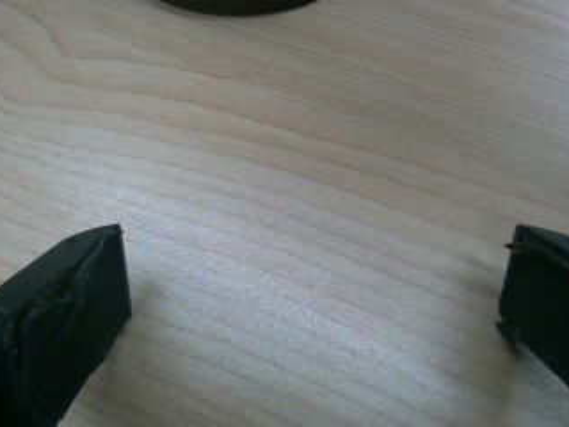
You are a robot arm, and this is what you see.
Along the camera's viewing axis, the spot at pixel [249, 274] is 100 mm out.
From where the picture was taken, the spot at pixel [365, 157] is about 116 mm away.
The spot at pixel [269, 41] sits 138 mm from the camera.
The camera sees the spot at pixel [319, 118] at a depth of 123 mm.
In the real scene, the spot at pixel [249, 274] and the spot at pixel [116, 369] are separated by 38 mm, point to point.
